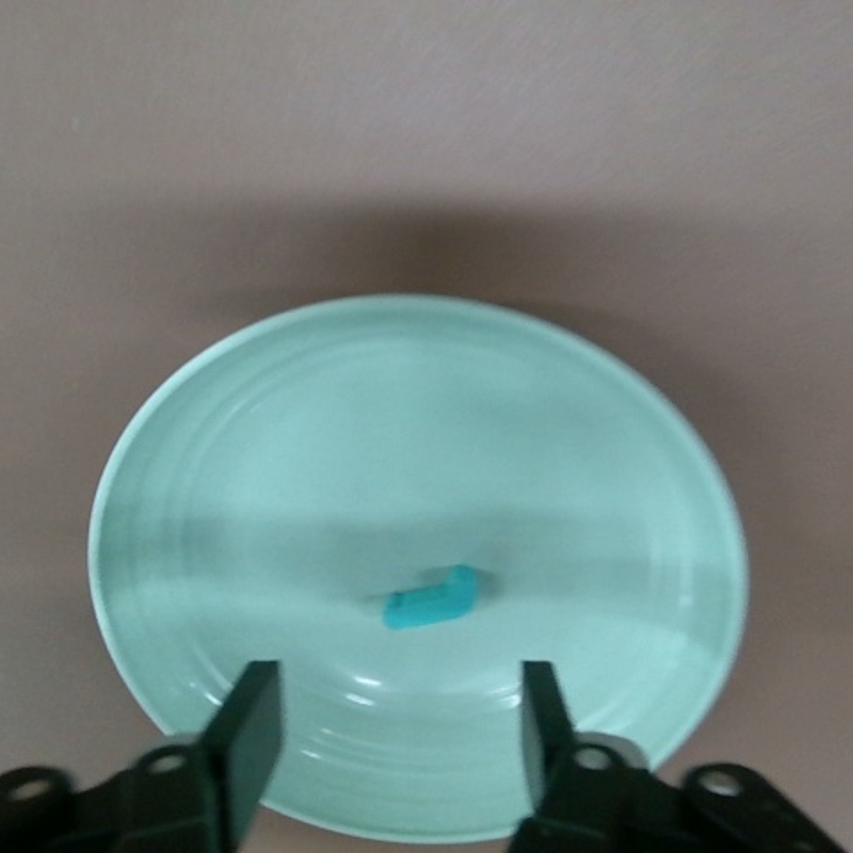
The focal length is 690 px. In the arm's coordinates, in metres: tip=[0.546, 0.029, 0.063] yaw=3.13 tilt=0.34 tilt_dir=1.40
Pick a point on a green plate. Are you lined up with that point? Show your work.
Green plate: at (363, 445)
Spot straight below the gripper: (421, 543)
Offset right in the picture ≈ -0.016 m
Offset up in the picture ≈ 0.035 m
Picture right, in the arm's axes = (cos(yaw), sin(yaw)) = (cos(3.13), sin(3.13)) = (-1.000, 0.012)
Picture up, in the arm's axes = (-sin(yaw), cos(yaw)) = (-0.012, -1.000)
Move = offset right · picture right + offset up · picture up = -0.016 · (-1.000, 0.012) + 0.035 · (-0.012, -1.000) = (0.016, -0.035) m
New position = tip + move = (0.546, 0.029) + (0.016, -0.035) = (0.562, -0.006) m
Length of the move = √(0.016² + (-0.035)²) = 0.038 m
Lined up (within 0.02 m)? 0.038 ≥ 0.02, so no
